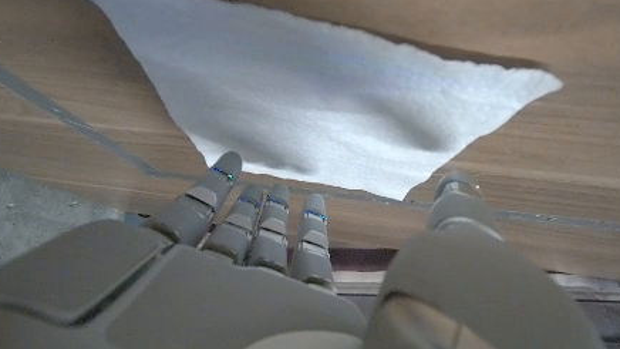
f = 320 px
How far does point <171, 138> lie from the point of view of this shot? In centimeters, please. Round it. Approx. 21 centimeters
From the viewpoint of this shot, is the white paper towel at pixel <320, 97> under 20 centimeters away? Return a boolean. True
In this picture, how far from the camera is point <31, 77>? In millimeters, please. Approx. 171 millimeters
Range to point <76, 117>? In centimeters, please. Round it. Approx. 21 centimeters
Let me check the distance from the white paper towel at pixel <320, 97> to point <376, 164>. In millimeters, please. Approx. 70 millimeters
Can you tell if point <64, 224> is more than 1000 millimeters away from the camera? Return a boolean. False
